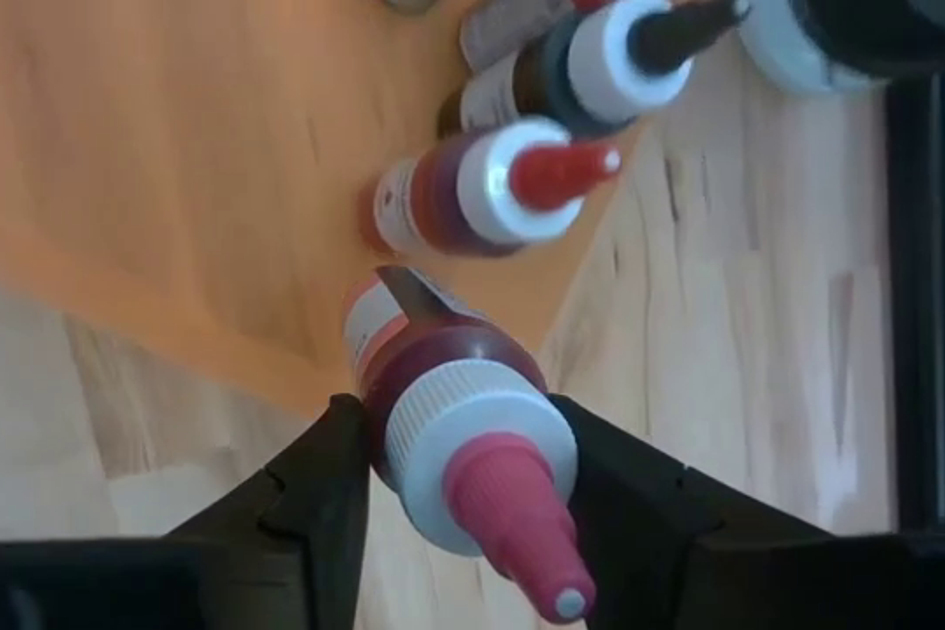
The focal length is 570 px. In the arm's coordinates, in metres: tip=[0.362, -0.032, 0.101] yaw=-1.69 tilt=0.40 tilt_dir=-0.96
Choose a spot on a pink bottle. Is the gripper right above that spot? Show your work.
Pink bottle: pixel (474, 450)
Spot straight below the gripper: (454, 415)
Offset right in the image ~ -0.007 m, after correcting for the viewing angle (in raw pixels, the point is right of the landing spot)
Offset up in the image ~ 0.002 m
Image right, in the arm's axes = (cos(yaw), sin(yaw)) = (cos(-1.69), sin(-1.69)) = (-0.119, -0.993)
Image up, in the arm's axes = (-sin(yaw), cos(yaw)) = (0.993, -0.119)
Move = offset right * image right + offset up * image up = -0.007 * (-0.119, -0.993) + 0.002 * (0.993, -0.119) = (0.003, 0.007) m
New position = tip + move = (0.362, -0.032) + (0.003, 0.007) = (0.365, -0.025) m
Distance to move = sqrt(0.003**2 + 0.007**2) = 0.008 m
Lined up (within 0.02 m)? 0.008 < 0.02, so yes
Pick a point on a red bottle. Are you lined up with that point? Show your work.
Red bottle: pixel (477, 200)
Spot straight below the gripper: (454, 415)
Offset right in the image ~ 0.015 m
Offset up in the image ~ 0.043 m
Image right, in the arm's axes = (cos(yaw), sin(yaw)) = (cos(-1.69), sin(-1.69)) = (-0.119, -0.993)
Image up, in the arm's axes = (-sin(yaw), cos(yaw)) = (0.993, -0.119)
Move = offset right * image right + offset up * image up = 0.015 * (-0.119, -0.993) + 0.043 * (0.993, -0.119) = (0.041, -0.020) m
New position = tip + move = (0.362, -0.032) + (0.041, -0.020) = (0.403, -0.052) m
Distance to move = sqrt(0.041**2 + (-0.020)**2) = 0.046 m
Lined up (within 0.02 m)? 0.046 >= 0.02, so no
